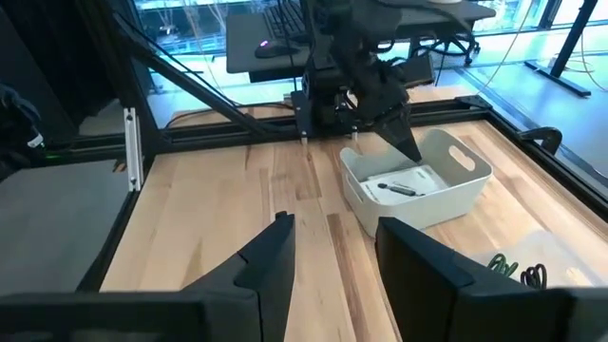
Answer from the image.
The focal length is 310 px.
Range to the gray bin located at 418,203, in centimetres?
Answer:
40.2 cm.
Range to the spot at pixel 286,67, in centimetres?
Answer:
85.4 cm.
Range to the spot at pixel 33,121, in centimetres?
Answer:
60.1 cm.
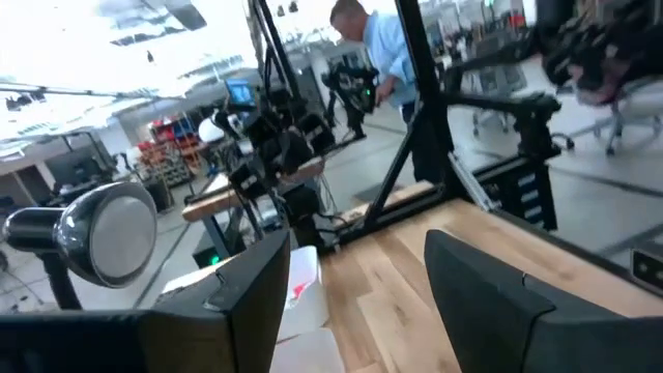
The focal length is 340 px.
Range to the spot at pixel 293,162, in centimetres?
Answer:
56.1 cm.
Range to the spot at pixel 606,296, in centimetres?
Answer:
40.7 cm.
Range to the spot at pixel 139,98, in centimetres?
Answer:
438.9 cm.
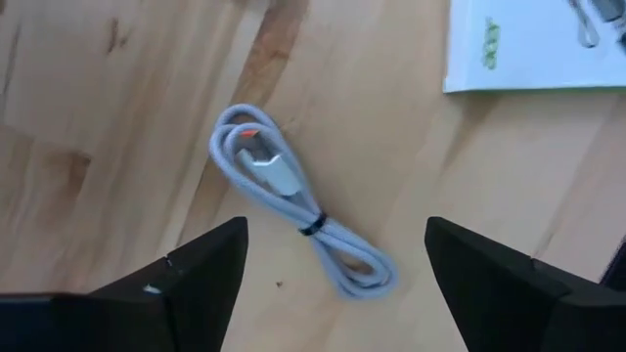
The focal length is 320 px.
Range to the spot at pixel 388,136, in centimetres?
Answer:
14.8 cm.
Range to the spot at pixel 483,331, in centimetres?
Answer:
7.9 cm.
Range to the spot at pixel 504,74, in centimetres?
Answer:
13.4 cm.
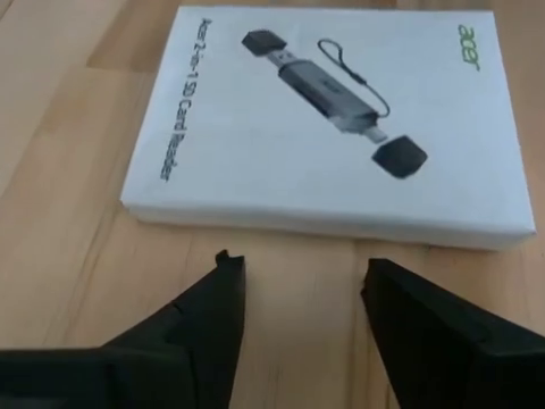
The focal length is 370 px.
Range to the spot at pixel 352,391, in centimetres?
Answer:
9.3 cm.
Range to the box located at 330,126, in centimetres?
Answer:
11.0 cm.
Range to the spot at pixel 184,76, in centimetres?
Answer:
12.2 cm.
